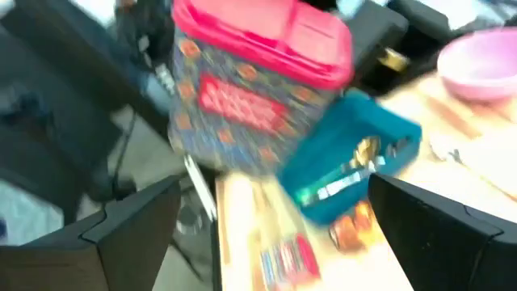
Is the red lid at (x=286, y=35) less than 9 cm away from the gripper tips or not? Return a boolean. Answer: true
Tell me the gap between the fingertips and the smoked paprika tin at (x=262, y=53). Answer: about 2.1 in
